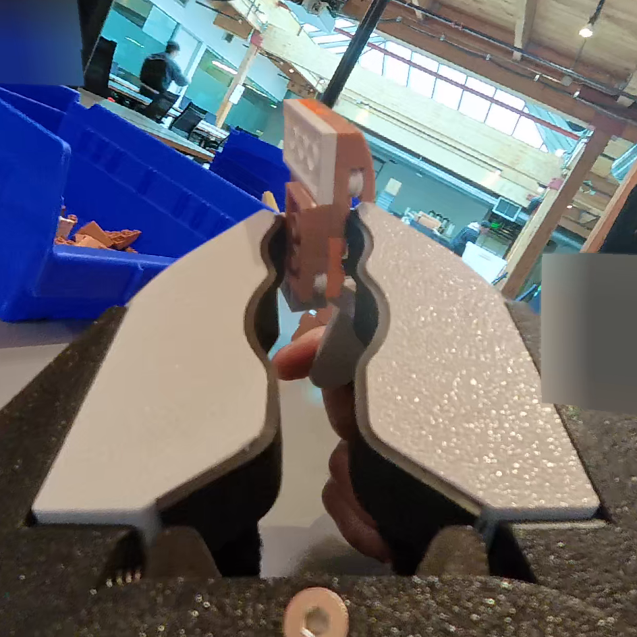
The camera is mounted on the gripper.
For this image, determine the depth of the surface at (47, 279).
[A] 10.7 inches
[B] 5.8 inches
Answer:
[A]
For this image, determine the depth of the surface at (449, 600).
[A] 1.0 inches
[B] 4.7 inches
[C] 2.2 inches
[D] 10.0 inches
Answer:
[C]
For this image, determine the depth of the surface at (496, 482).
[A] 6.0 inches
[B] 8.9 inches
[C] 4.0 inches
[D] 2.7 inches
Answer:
[D]
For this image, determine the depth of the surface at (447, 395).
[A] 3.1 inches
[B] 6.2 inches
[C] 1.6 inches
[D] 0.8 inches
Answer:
[A]
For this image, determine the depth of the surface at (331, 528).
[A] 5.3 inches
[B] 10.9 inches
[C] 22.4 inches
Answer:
[B]
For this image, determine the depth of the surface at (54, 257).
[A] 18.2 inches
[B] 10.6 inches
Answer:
[B]
